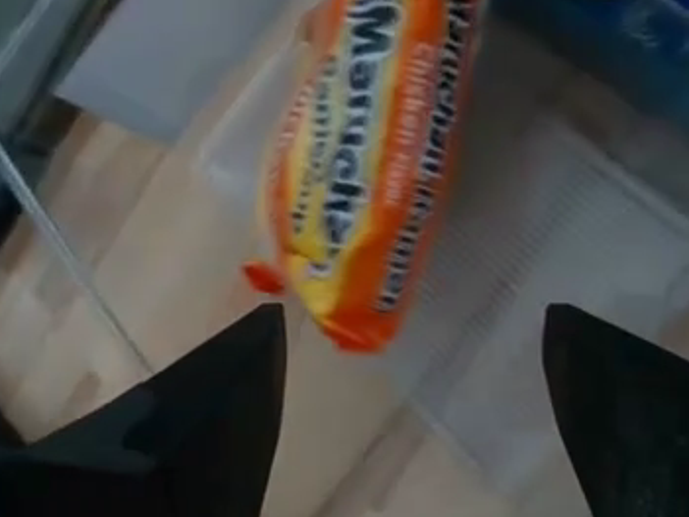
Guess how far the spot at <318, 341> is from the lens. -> approx. 25.7 cm
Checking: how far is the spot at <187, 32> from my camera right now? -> approx. 25.7 cm
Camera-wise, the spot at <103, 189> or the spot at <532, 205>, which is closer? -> the spot at <532, 205>
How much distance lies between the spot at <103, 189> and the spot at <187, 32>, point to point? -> approx. 9.4 cm
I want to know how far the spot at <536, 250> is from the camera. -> approx. 22.8 cm
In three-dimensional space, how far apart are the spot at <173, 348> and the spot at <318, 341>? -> approx. 7.0 cm
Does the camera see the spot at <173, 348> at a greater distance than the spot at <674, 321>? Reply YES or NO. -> YES
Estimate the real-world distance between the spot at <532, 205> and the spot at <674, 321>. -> approx. 6.2 cm
